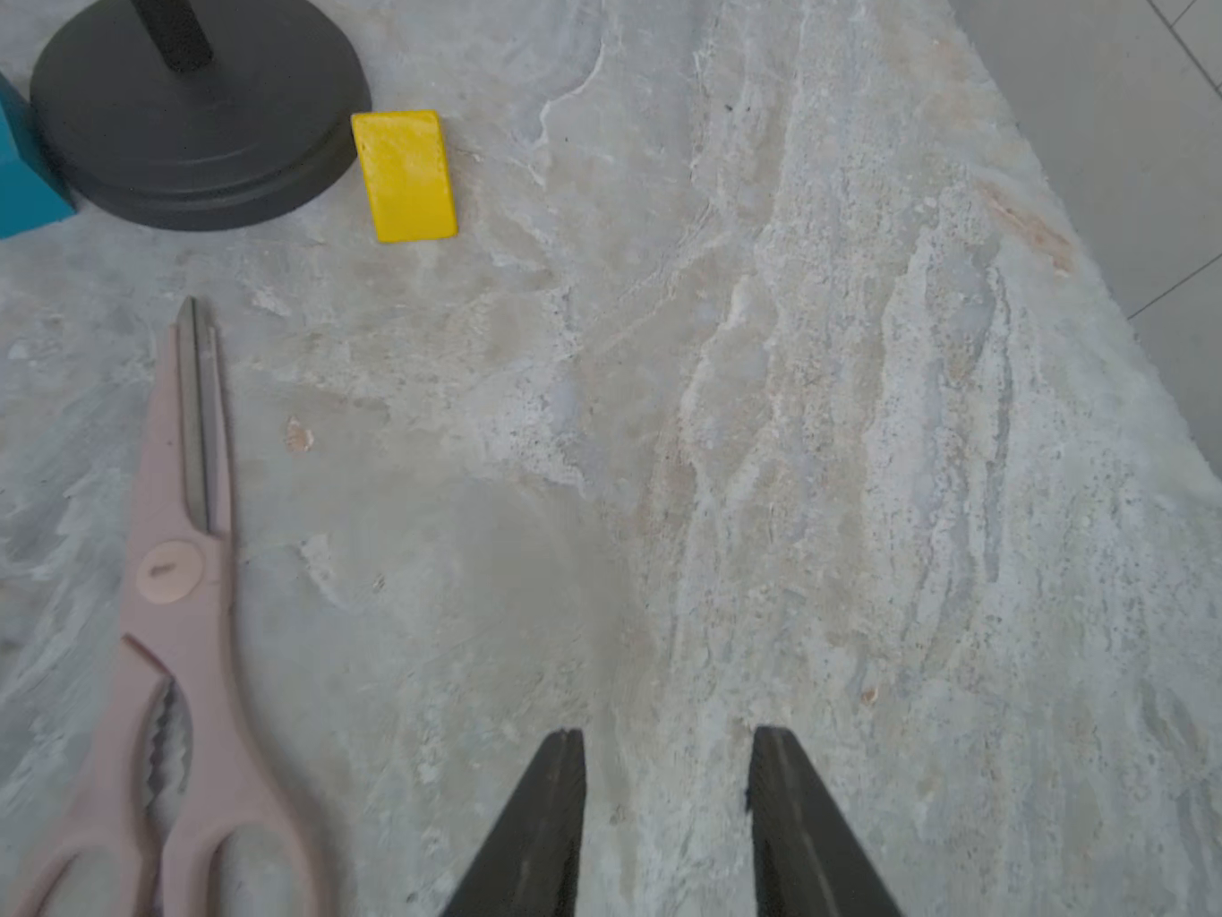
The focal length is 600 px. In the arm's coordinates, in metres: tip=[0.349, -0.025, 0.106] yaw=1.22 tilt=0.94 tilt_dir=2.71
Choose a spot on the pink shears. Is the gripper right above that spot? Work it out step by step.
Pink shears: at (176, 587)
Going straight down, the gripper lands at: (639, 736)
Offset right in the image ≈ -0.135 m
Offset up in the image ≈ 0.034 m
Image right, in the arm's axes = (cos(yaw), sin(yaw)) = (cos(1.22), sin(1.22)) = (0.344, 0.939)
Image up, in the arm's axes = (-sin(yaw), cos(yaw)) = (-0.939, 0.344)
Move = offset right × image right + offset up × image up = -0.135 × (0.344, 0.939) + 0.034 × (-0.939, 0.344) = (-0.078, -0.115) m
Target = tip + move = (0.349, -0.025) + (-0.078, -0.115) = (0.271, -0.140) m
Distance to move = √((-0.078)² + (-0.115)²) = 0.139 m
Lined up (within 0.02 m)? 0.139 ≥ 0.02, so no
